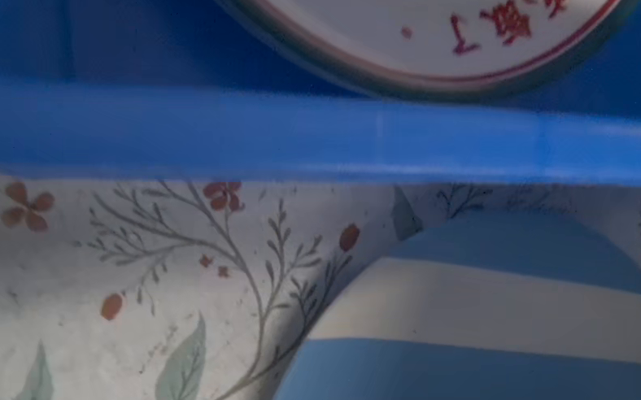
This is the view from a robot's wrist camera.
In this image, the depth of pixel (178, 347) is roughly 18.1 cm.
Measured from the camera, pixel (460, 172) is 10.3 cm away.
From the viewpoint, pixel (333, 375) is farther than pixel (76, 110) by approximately 9.7 cm.
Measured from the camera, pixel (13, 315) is 16.8 cm away.
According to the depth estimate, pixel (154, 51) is 17.9 cm from the camera.
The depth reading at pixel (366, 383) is 18.9 cm.
